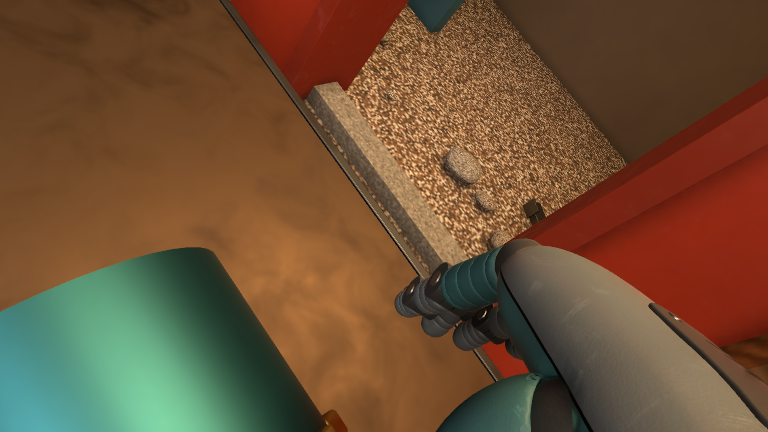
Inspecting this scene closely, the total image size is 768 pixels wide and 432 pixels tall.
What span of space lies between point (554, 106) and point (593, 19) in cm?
40.5

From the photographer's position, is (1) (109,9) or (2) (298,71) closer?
(1) (109,9)

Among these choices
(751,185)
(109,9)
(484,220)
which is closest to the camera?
(109,9)

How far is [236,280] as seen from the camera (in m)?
0.37

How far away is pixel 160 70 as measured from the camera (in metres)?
0.43

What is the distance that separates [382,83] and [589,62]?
1156 mm

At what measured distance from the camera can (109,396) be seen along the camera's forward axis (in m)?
0.12

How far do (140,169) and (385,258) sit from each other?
23.2 cm

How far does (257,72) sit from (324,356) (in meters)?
0.31

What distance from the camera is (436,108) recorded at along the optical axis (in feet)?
4.78

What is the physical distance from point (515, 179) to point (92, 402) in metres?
1.47

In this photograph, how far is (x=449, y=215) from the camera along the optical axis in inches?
48.37

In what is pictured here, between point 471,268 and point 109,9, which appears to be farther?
point 109,9

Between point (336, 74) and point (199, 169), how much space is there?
0.80 m

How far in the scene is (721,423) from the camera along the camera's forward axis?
0.07 meters

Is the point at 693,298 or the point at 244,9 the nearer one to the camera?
the point at 693,298

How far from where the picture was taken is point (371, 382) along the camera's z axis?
38.9cm

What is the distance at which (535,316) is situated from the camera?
0.11 metres

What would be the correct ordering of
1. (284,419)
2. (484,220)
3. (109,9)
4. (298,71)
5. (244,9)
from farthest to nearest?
(484,220)
(244,9)
(298,71)
(109,9)
(284,419)

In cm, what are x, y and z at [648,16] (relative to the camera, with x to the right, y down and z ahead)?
(104.8, -79.1, 184.5)

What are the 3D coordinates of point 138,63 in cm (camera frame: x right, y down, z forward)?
(-22.4, -13.9, 42.4)

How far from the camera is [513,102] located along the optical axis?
1.77m

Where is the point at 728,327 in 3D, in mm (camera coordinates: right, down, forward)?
(514, 166, 694)
